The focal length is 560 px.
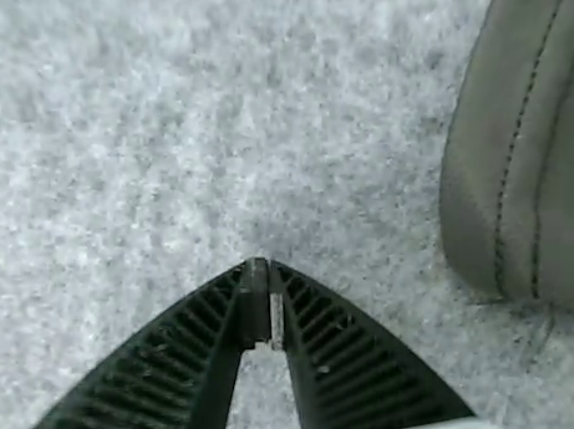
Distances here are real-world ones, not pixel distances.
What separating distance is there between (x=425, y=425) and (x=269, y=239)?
0.058 m

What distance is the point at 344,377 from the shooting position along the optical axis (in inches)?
3.62

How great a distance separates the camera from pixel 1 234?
13.0cm

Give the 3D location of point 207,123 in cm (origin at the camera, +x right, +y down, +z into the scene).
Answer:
(-1.7, -2.0, 12.2)

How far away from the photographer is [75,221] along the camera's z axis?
0.128 m

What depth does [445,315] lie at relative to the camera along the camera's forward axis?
0.132 m

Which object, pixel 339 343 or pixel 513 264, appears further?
pixel 513 264

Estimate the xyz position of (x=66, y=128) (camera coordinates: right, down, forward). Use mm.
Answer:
(-48, -19, 123)

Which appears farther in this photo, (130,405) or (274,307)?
(274,307)

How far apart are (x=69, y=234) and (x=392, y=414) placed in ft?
0.271

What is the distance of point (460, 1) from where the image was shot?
0.114 m

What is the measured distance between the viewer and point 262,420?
13.9 centimetres

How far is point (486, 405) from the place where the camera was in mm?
138

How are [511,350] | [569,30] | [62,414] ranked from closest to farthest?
1. [62,414]
2. [569,30]
3. [511,350]

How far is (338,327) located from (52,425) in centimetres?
4.8

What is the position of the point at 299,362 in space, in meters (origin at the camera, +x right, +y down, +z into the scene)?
(0.002, 0.025, 0.099)

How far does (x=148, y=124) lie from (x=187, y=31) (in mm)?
22

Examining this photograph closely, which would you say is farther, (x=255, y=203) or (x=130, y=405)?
(x=255, y=203)

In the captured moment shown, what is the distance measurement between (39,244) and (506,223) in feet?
0.337

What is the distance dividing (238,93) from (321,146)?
0.021 metres

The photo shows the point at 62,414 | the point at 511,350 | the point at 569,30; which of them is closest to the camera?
the point at 62,414

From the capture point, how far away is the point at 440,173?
4.85 inches

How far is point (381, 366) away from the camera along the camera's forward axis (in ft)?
0.306
